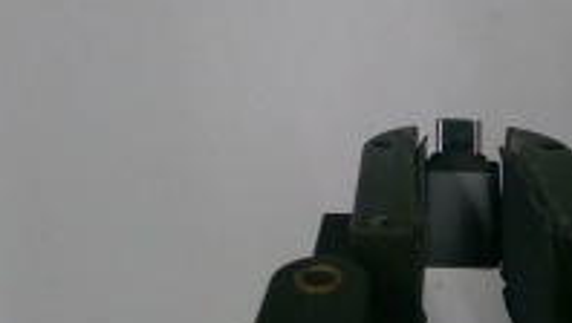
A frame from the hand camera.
| viewer distance to the bare white tabletop located at [145, 47] (cm) | 18.0 |
| viewer distance to the spot at pixel [559, 258] (cm) | 6.4 |
| the spot at pixel [460, 286] observed depth (cm) | 14.3 |
| dist the bare white tabletop located at [145, 47] to the spot at pixel [41, 177] (cm) | 4.3 |
| the spot at pixel [33, 310] observed depth (cm) | 16.3 |
| the spot at pixel [301, 246] z-depth (cm) | 15.3 |
| estimated depth of the spot at pixel [70, 85] (cm) | 18.1 |
| the spot at pixel [41, 177] depth value (cm) | 17.4 |
